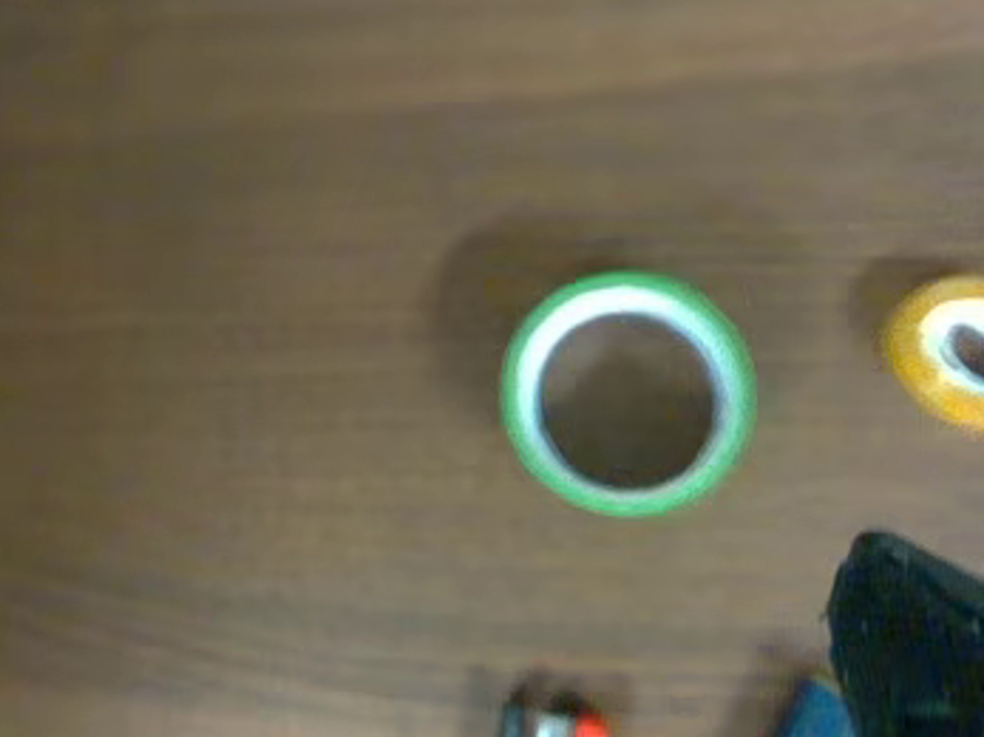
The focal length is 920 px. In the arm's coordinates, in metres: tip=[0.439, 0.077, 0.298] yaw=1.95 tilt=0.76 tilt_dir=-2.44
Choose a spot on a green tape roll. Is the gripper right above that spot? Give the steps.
Green tape roll: pixel (630, 293)
Where the gripper would land: (602, 518)
Offset right in the picture ≈ 0.018 m
Offset up in the picture ≈ 0.085 m
Picture right, in the arm's axes = (cos(yaw), sin(yaw)) = (cos(1.95), sin(1.95)) = (-0.370, 0.929)
Picture up, in the arm's axes = (-sin(yaw), cos(yaw)) = (-0.929, -0.370)
Move = offset right × picture right + offset up × picture up = 0.018 × (-0.370, 0.929) + 0.085 × (-0.929, -0.370) = (-0.086, -0.015) m
Target = tip + move = (0.439, 0.077) + (-0.086, -0.015) = (0.353, 0.062) m
Distance to move = √((-0.086)² + (-0.015)²) = 0.087 m
Lined up (within 0.02 m)? 0.087 ≥ 0.02, so no
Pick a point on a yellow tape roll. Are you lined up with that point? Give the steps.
Yellow tape roll: pixel (982, 358)
Where the gripper would land: (602, 518)
Offset right in the picture ≈ 0.148 m
Offset up in the picture ≈ 0.061 m
Picture right, in the arm's axes = (cos(yaw), sin(yaw)) = (cos(1.95), sin(1.95)) = (-0.370, 0.929)
Picture up, in the arm's axes = (-sin(yaw), cos(yaw)) = (-0.929, -0.370)
Move = offset right × picture right + offset up × picture up = 0.148 × (-0.370, 0.929) + 0.061 × (-0.929, -0.370) = (-0.111, 0.115) m
Target = tip + move = (0.439, 0.077) + (-0.111, 0.115) = (0.328, 0.192) m
Distance to move = √((-0.111)² + 0.115²) = 0.160 m
Lined up (within 0.02 m)? 0.160 ≥ 0.02, so no
